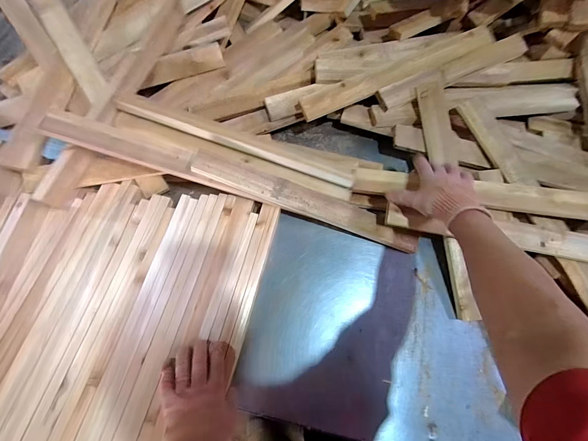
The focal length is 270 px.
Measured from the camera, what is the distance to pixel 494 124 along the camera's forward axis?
603mm

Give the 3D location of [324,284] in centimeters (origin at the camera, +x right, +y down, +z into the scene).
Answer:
(6.4, 13.3, 56.4)

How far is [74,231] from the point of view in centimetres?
53.5

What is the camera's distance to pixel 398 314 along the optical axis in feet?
1.823

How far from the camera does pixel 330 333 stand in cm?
53.5

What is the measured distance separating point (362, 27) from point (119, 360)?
96.0 cm

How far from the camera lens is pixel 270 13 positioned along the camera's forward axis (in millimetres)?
763

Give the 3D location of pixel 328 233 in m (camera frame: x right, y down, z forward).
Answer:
(0.078, 0.029, 0.615)

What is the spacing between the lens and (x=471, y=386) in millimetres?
521

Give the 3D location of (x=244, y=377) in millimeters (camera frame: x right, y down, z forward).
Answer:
(-92, 288, 500)

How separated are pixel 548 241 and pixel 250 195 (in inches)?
23.41

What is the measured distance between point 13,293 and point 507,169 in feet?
3.282

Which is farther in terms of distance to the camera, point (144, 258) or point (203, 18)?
point (203, 18)

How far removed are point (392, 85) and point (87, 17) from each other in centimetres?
71.9

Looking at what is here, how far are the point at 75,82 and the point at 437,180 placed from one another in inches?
29.91

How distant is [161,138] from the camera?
537 millimetres

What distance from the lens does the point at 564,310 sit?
263 millimetres

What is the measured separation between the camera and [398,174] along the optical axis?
57.8 centimetres

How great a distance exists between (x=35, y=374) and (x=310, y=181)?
58.5 cm

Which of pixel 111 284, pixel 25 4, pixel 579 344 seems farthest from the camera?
pixel 25 4

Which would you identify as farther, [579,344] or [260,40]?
[260,40]

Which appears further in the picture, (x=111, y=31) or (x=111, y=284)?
(x=111, y=31)

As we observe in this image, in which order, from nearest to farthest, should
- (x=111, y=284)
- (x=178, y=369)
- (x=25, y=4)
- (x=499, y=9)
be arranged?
(x=178, y=369), (x=111, y=284), (x=25, y=4), (x=499, y=9)
